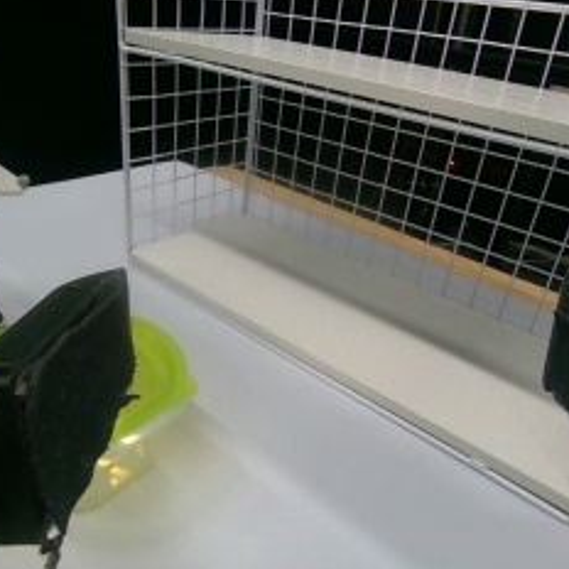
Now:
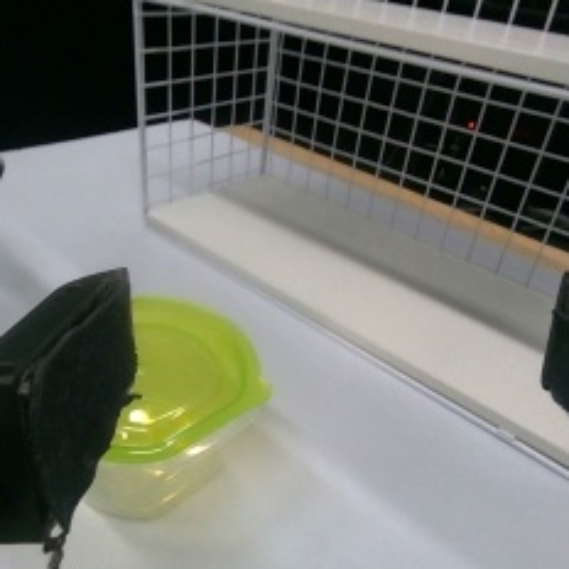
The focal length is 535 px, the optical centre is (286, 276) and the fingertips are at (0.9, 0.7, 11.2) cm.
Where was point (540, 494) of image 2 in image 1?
[512, 522]
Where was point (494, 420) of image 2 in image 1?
[466, 451]
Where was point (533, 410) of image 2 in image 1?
[506, 441]
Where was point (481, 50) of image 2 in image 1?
[446, 101]
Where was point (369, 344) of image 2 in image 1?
[344, 377]
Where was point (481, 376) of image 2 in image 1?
[456, 408]
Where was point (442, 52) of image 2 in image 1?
[410, 104]
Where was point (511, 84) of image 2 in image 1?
[475, 133]
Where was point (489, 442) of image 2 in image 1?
[460, 471]
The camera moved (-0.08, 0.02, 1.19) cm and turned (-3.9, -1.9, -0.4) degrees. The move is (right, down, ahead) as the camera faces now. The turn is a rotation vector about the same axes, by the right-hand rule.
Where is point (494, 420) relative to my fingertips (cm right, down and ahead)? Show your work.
Same point in image 1: (466, 451)
Lens distortion: small, but the point shifts too little to triangulate reliably
Depth ~ 30.9 cm
Right of the camera = (x - centre x) * depth / focal length = (494 - 286) * 30.9 / 535 = 12.0 cm
Down from the camera = (y - centre y) * depth / focal length = (420 - 276) * 30.9 / 535 = 8.3 cm
From the fingertips = (right, down, depth) - fingertips = (12.0, 8.3, 30.9) - (0.9, 0.7, 11.2) = (11.1, 7.6, 19.7) cm
Would closing now pinch that exact spot? no
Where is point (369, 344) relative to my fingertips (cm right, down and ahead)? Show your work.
Same point in image 1: (344, 377)
Lens distortion: small
Without the rotation = (344, 377) rotated by (3.9, 1.9, 0.4) degrees = (361, 340)
Shift in x = 361 - 369 = -8 px, too small to triangulate
Depth ~ 35.4 cm
Right of the camera = (x - centre x) * depth / focal length = (369 - 286) * 35.4 / 535 = 5.5 cm
Down from the camera = (y - centre y) * depth / focal length = (344 - 276) * 35.4 / 535 = 4.5 cm
From the fingertips = (right, down, depth) - fingertips = (5.5, 4.5, 35.4) - (0.9, 0.7, 11.2) = (4.6, 3.8, 24.2) cm
Would closing now pinch that exact spot? no
